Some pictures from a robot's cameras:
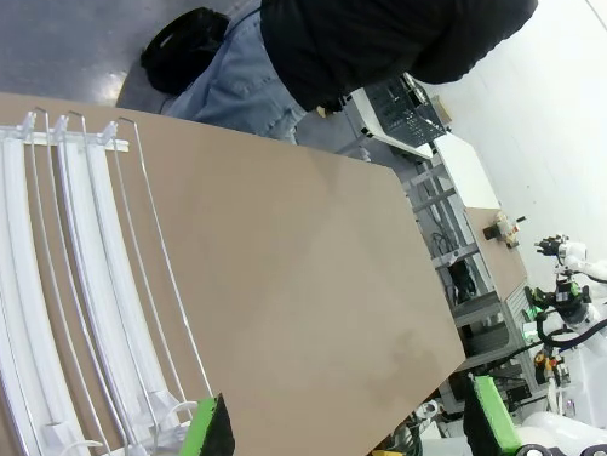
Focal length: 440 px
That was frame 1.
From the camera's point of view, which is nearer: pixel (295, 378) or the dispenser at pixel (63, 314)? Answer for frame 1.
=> The dispenser at pixel (63, 314)
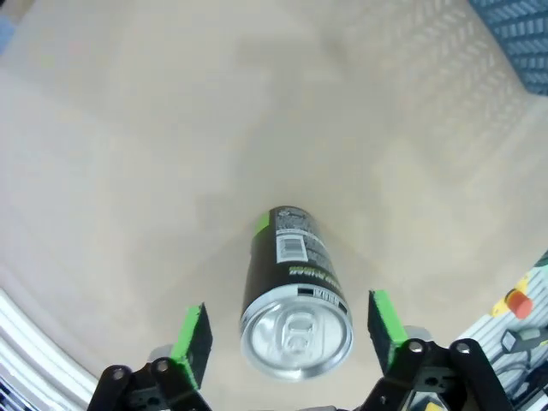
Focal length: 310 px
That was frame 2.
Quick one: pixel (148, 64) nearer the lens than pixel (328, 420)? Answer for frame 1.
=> No
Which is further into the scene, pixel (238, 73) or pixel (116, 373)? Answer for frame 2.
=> Pixel (238, 73)
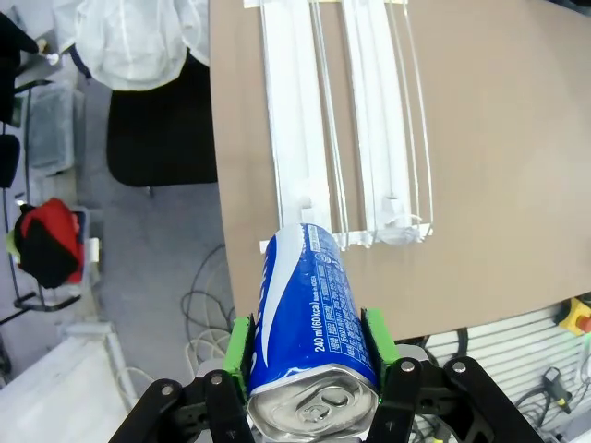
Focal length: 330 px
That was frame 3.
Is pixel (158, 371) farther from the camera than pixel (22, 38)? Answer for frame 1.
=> No
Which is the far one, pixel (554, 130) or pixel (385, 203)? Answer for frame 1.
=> Pixel (554, 130)
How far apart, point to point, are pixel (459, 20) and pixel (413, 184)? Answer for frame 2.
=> About 16.1 cm
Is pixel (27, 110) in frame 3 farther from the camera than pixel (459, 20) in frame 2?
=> Yes
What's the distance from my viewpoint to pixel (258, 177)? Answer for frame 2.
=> About 24.8 cm
